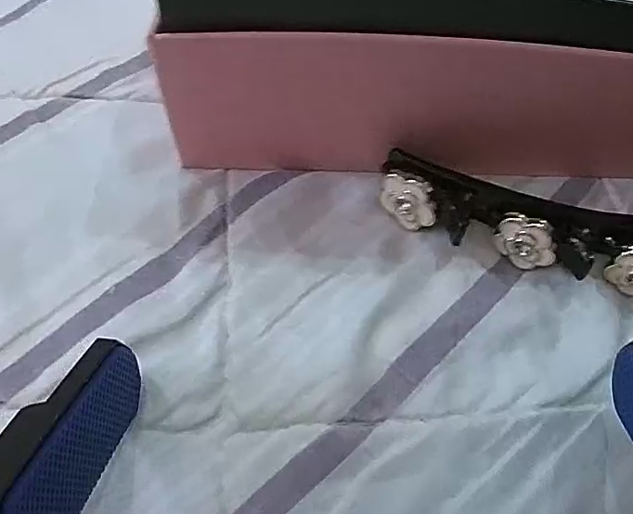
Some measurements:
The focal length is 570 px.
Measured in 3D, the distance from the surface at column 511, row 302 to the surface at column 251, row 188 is 3 inches.
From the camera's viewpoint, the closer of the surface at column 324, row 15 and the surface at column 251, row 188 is the surface at column 324, row 15.
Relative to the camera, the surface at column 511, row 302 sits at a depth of 5 inches.
